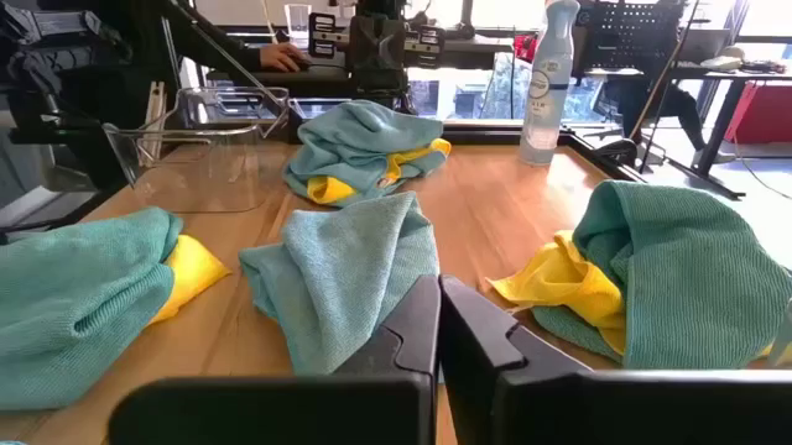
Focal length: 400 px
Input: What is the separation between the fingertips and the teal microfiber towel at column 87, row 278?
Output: Around 309 millimeters
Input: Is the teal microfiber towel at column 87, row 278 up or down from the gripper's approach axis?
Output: Down
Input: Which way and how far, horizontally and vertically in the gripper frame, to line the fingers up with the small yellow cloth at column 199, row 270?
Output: 196 millimeters left, 112 millimeters down
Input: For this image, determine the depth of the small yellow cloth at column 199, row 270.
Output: Around 364 millimeters
